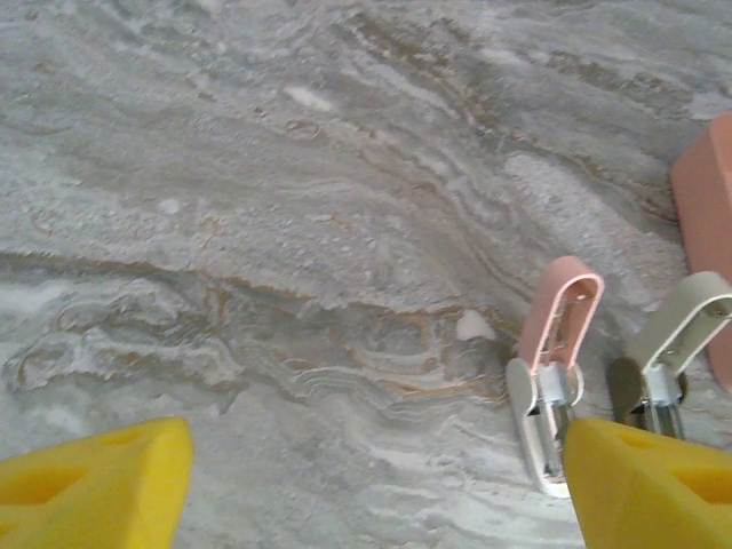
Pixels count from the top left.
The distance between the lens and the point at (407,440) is 21.5 cm.
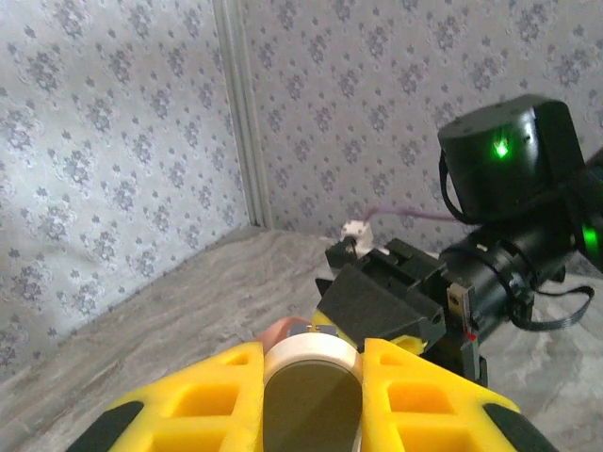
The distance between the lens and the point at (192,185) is 73.6 cm.
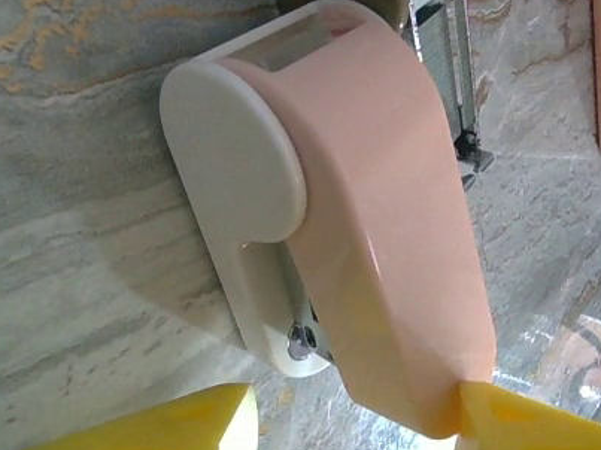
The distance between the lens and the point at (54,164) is 7.8 cm.
